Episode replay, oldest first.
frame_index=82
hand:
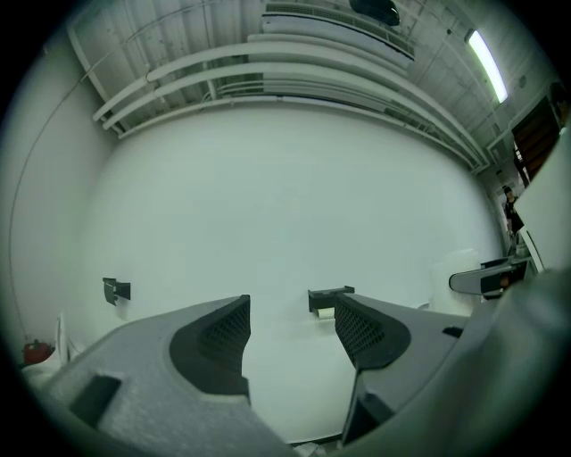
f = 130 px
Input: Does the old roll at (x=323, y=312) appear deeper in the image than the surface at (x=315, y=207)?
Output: no
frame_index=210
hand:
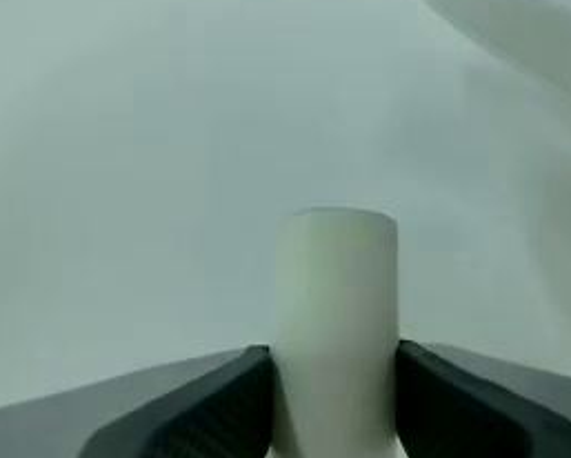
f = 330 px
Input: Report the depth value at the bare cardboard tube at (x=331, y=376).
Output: It's about 10.4 centimetres away.
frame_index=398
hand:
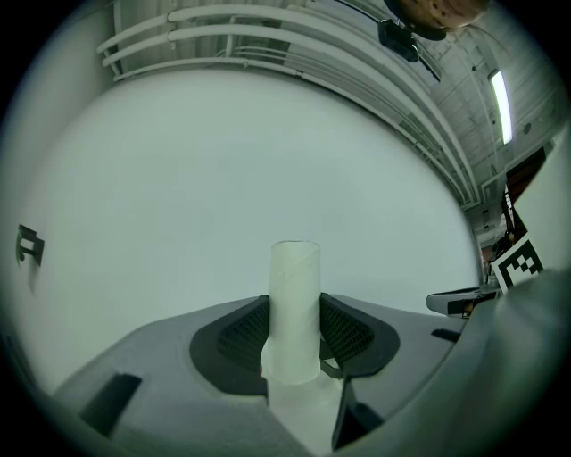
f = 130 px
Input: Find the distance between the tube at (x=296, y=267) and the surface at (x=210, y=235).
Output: They're about 22.0 centimetres apart.
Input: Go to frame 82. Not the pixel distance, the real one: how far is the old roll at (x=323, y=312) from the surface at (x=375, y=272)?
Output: Around 32.6 centimetres.
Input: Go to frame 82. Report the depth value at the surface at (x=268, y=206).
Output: It's 63.0 centimetres away.
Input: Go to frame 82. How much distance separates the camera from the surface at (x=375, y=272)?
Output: It's roughly 57.0 centimetres from the lens.
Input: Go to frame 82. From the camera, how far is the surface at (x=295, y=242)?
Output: The camera is 58.1 centimetres from the surface at (x=295, y=242).
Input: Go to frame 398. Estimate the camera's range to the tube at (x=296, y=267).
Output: 9.3 centimetres, roughly.
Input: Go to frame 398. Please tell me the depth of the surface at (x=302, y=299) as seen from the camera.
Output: I'd estimate 8.7 centimetres.
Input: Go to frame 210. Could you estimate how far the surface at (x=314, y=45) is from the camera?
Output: I'd estimate 32.4 centimetres.
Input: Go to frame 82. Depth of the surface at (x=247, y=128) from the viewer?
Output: Depth: 80.9 centimetres.
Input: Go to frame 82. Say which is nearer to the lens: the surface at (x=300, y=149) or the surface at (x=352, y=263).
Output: It looks like the surface at (x=352, y=263) is nearer.
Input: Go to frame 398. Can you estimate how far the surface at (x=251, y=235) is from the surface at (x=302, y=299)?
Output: 20.2 centimetres
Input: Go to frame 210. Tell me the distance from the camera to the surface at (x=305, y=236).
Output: Roughly 10.8 centimetres.
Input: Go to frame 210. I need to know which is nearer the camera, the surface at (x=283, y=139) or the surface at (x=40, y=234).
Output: The surface at (x=40, y=234) sits closer.
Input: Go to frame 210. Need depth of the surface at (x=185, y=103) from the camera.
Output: The depth is 25.8 centimetres.
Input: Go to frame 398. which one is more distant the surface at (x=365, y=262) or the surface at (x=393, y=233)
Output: The more distant is the surface at (x=393, y=233).
